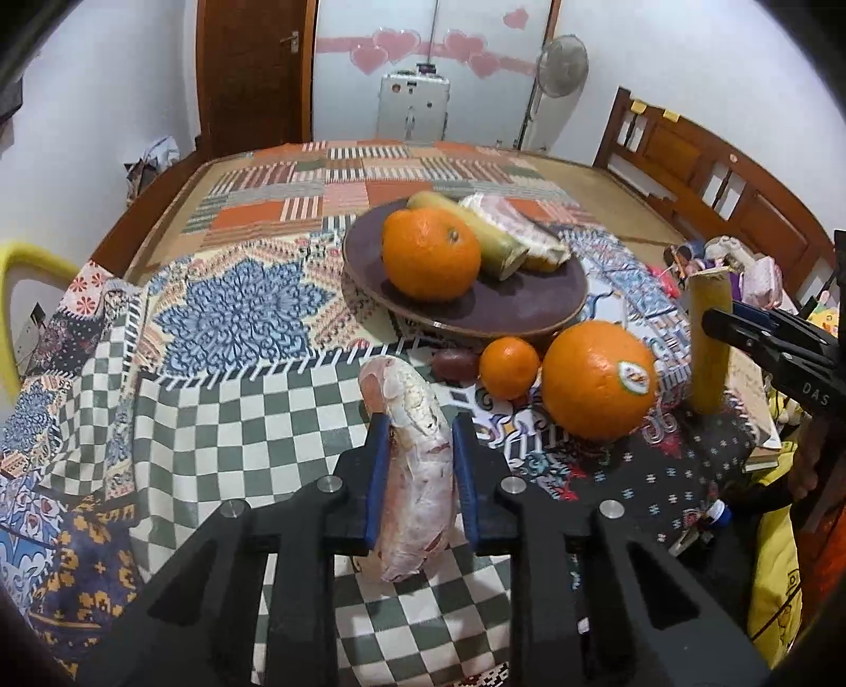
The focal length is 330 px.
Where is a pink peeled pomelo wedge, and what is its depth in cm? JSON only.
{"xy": [413, 454], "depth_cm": 11.0}
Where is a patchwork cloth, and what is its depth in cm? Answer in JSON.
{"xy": [239, 306], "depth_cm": 21.4}
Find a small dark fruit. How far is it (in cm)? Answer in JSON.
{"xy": [454, 364], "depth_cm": 18.2}
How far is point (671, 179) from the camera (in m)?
0.997
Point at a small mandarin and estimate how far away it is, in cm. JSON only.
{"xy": [508, 367], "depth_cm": 16.6}
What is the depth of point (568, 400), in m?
0.144
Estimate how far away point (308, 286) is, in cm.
23.5
